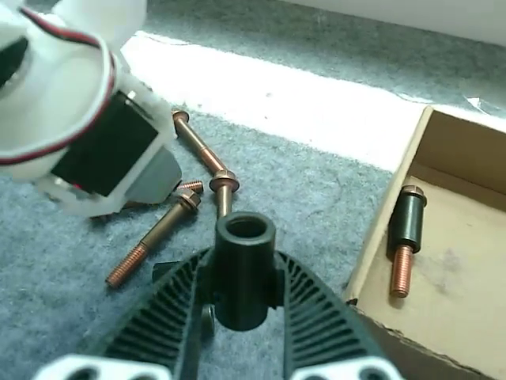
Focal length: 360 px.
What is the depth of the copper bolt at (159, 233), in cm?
21.3
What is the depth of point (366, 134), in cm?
29.4
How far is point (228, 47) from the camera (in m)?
0.367
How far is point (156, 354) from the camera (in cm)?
8.0
